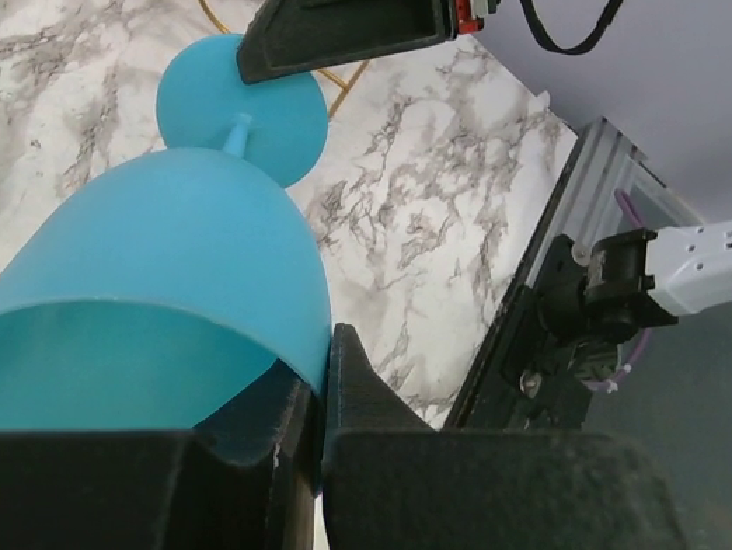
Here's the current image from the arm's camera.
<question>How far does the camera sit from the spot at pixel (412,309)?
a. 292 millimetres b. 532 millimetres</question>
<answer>b.</answer>
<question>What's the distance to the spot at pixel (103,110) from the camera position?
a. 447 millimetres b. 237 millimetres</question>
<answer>a.</answer>
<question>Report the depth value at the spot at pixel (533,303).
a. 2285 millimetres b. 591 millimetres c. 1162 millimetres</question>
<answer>b.</answer>
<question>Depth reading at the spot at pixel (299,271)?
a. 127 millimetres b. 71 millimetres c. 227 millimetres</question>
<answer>a.</answer>
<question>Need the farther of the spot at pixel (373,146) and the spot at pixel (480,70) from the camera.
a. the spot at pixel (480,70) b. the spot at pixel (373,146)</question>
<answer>a.</answer>
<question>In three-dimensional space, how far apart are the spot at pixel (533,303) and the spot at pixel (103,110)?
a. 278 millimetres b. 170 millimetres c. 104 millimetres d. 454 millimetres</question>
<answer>d.</answer>
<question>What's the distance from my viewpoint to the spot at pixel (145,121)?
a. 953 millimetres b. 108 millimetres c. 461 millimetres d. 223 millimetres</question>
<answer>c.</answer>
